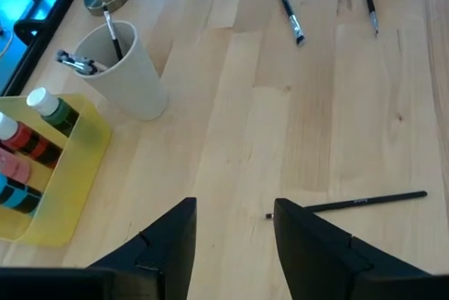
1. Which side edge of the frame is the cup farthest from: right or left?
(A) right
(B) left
(A)
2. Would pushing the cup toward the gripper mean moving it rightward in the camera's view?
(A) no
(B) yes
(B)
